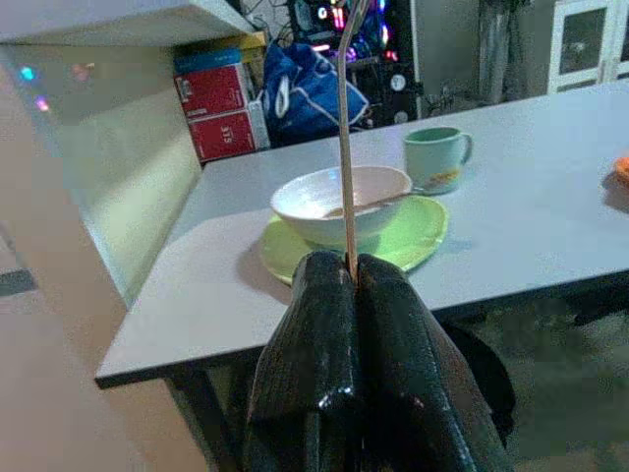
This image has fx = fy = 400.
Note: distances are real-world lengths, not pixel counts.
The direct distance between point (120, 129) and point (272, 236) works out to 304 millimetres.
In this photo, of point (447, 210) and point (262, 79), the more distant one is point (262, 79).
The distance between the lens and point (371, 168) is 478 millimetres.
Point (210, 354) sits 336 millimetres from the camera.
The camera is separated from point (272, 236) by 484 millimetres.
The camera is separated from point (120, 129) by 587 millimetres.
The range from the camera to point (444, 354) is 63 millimetres.
